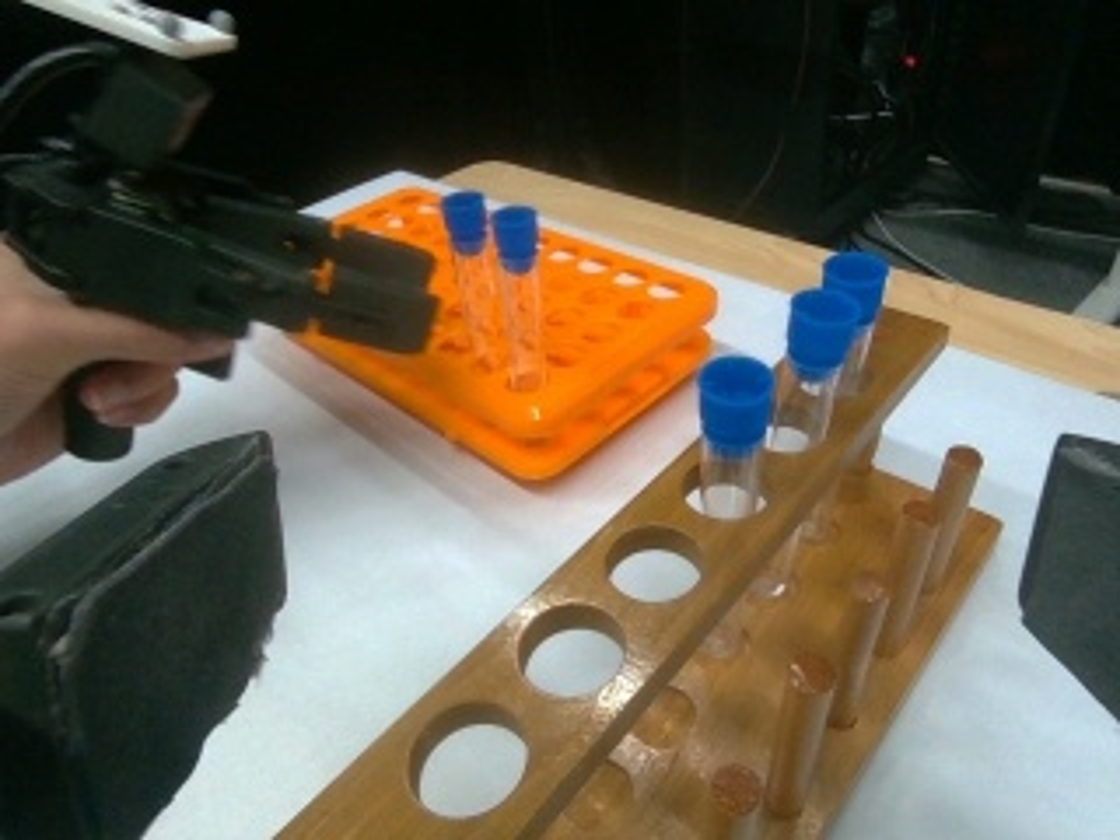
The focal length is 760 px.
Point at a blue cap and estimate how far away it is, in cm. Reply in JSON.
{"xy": [736, 376], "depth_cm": 16.6}
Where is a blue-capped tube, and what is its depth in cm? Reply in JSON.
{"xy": [463, 204], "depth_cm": 27.6}
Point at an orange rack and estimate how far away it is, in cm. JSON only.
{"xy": [628, 309], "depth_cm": 34.6}
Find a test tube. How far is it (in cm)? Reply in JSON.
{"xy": [516, 218], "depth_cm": 26.1}
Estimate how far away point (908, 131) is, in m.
1.874
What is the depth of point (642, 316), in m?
0.346
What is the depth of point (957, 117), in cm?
183.9
